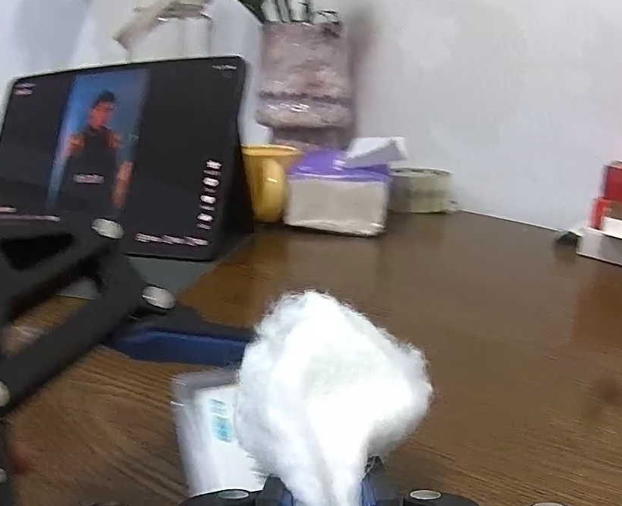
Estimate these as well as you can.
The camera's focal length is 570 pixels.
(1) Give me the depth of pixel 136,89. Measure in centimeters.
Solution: around 52.8 centimeters
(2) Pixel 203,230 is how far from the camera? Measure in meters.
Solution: around 0.489 meters
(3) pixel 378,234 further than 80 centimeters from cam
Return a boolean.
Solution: false
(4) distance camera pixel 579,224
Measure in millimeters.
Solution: around 654 millimeters
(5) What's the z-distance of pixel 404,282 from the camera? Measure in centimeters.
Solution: around 45.6 centimeters
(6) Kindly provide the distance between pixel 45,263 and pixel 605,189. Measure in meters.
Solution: around 0.551 meters
